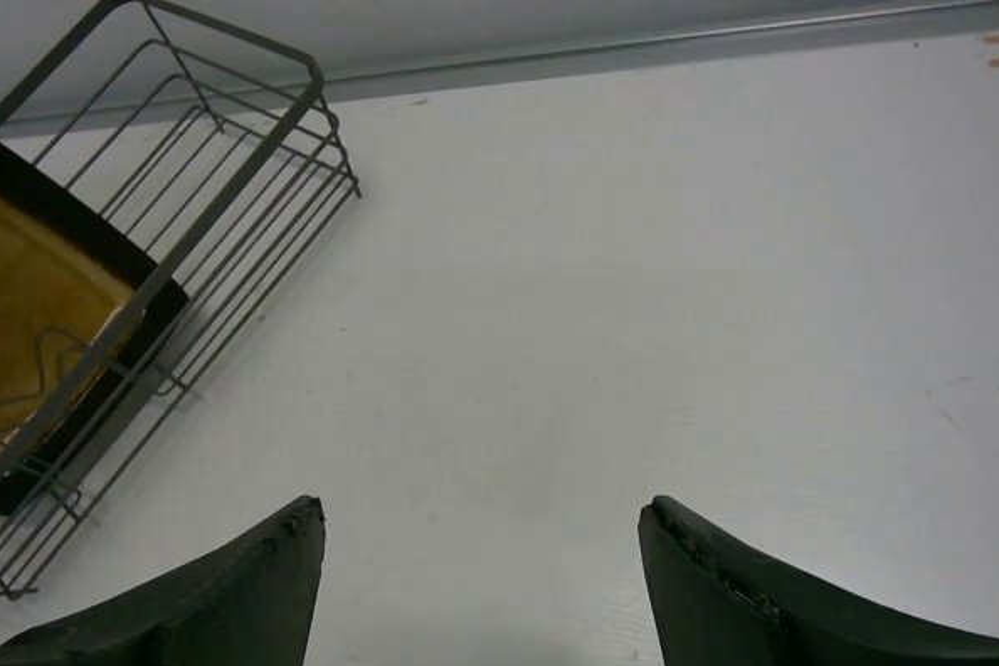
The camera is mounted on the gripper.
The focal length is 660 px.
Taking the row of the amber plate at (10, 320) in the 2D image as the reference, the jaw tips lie below it.
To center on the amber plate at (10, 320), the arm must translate left.
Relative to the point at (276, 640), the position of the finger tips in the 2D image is higher.
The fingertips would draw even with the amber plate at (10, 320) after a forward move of 0.225 meters.
